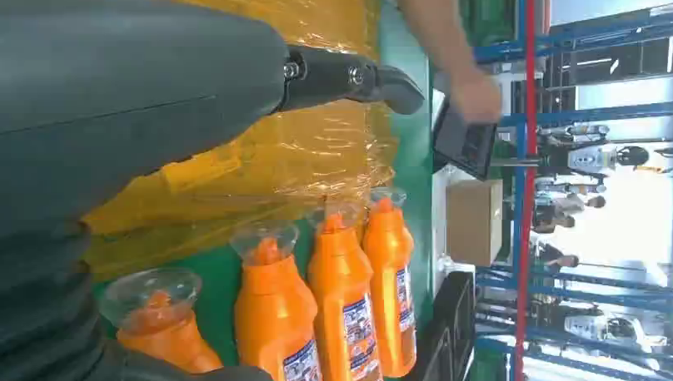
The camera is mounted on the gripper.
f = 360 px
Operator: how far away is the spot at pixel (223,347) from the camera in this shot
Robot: The spot at pixel (223,347) sits about 33.4 cm away.
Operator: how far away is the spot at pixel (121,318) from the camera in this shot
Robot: The spot at pixel (121,318) sits about 22.0 cm away.
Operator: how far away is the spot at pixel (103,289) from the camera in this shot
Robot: The spot at pixel (103,289) sits about 24.4 cm away.
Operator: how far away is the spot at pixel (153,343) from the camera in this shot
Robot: The spot at pixel (153,343) sits about 22.2 cm away.
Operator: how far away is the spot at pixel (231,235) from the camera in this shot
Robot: The spot at pixel (231,235) sits about 33.5 cm away.
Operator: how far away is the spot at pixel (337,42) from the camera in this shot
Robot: The spot at pixel (337,42) sits about 48.5 cm away.
